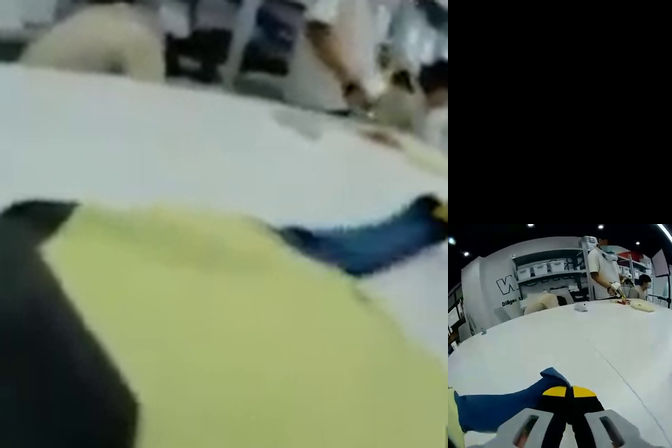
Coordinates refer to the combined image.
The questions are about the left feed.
Of the spot at pixel (114,297) and the spot at pixel (313,170), nearest the camera position is the spot at pixel (114,297).
The distance from the camera to the yellow garment located at (247,403) is twenty-nine centimetres.
Measured from the camera, the spot at pixel (44,270) is thirty-four centimetres away.
The spot at pixel (182,114) and the spot at pixel (21,102) differ in depth, and the closer of them is the spot at pixel (21,102).
Seen from the camera, the spot at pixel (209,349) lies at a depth of thirty-three centimetres.
The spot at pixel (322,387) sits thirty-three centimetres from the camera.
